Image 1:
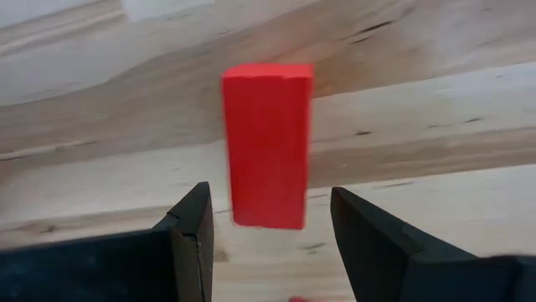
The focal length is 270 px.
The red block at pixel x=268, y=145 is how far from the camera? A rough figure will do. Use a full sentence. The red block at pixel x=268, y=145 sits 0.10 m from the camera.
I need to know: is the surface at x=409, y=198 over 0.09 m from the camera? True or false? True.
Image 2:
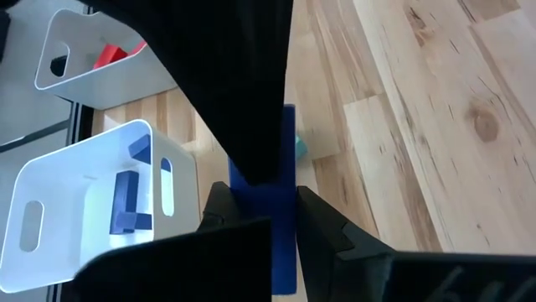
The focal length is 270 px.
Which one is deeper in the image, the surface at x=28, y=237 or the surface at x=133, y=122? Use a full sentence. When the surface at x=133, y=122 and the surface at x=28, y=237 are compared by camera distance, the farther is the surface at x=28, y=237.
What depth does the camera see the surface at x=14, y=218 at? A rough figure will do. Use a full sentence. Judging by eye, the surface at x=14, y=218 is 0.30 m from the camera.
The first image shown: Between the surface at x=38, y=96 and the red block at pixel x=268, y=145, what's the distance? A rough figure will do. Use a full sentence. As the crow flies, the surface at x=38, y=96 to the red block at pixel x=268, y=145 is 0.12 m.
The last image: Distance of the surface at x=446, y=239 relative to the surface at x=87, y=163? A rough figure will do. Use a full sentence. The distance of the surface at x=87, y=163 from the surface at x=446, y=239 is about 0.39 m.
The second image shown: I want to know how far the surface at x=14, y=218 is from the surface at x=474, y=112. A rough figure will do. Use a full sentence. The estimated distance from the surface at x=474, y=112 to the surface at x=14, y=218 is 0.48 m.
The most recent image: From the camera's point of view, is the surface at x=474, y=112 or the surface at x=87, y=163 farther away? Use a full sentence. Between the surface at x=474, y=112 and the surface at x=87, y=163, the one that lies farther from the camera is the surface at x=87, y=163.
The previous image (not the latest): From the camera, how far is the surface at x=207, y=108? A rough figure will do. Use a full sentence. The surface at x=207, y=108 appears at a camera distance of 0.12 m.
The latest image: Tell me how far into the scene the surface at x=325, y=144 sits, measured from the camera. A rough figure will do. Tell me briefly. The surface at x=325, y=144 sits 0.28 m from the camera.
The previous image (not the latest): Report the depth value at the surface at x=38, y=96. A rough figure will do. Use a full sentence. In camera coordinates, the surface at x=38, y=96 has a depth of 0.13 m.
